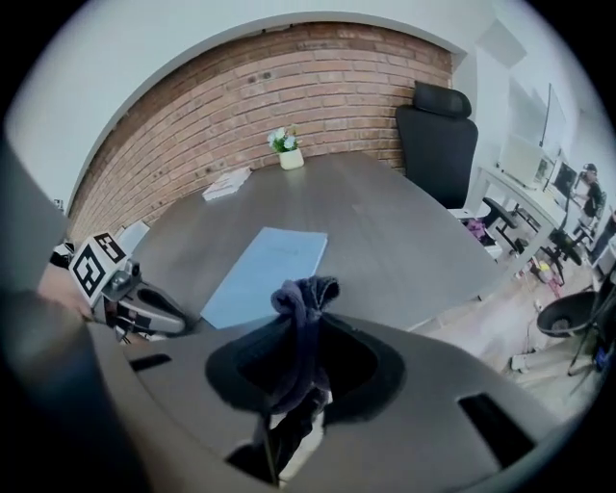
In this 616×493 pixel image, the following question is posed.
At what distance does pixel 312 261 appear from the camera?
23.0 centimetres

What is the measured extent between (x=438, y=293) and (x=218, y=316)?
33.0cm

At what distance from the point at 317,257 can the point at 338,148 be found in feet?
2.352

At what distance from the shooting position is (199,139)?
563 millimetres

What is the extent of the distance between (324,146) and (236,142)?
464 millimetres

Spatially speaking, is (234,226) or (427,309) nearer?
(427,309)

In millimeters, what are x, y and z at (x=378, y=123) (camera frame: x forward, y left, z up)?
(589, -381, 641)

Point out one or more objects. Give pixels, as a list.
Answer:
- black office chair [439,129]

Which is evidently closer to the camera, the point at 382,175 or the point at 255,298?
the point at 255,298

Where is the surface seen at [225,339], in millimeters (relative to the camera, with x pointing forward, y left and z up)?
(60, 41, -48)

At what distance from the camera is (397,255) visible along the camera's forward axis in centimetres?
22.0

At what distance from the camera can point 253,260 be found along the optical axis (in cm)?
25.8

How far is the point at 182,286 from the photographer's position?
0.252 metres

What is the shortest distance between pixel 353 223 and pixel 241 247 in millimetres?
247

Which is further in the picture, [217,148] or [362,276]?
[217,148]

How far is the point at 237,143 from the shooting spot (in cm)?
62.2

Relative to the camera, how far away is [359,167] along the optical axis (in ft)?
1.692

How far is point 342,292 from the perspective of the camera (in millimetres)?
198
